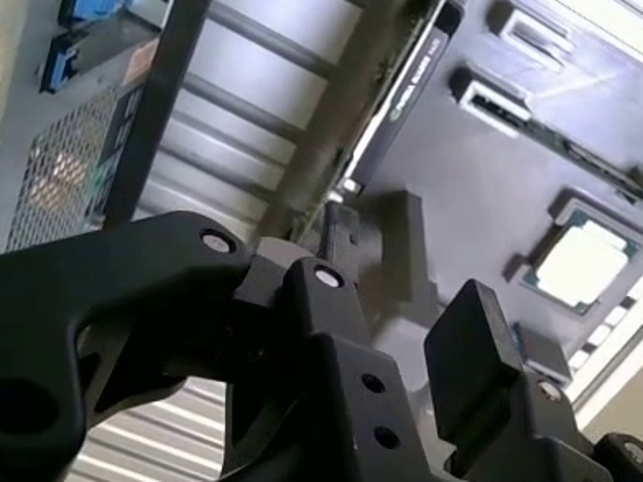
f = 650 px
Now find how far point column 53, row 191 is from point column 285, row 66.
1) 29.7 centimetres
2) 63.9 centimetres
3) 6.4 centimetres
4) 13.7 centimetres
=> 4
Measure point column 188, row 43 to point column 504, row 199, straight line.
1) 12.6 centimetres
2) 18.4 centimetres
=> 2
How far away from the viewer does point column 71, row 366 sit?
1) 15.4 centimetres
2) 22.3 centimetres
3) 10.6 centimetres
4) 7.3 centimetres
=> 4
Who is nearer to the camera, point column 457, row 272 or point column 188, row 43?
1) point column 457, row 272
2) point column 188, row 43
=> 2
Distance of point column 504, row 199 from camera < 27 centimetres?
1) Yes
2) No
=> 2
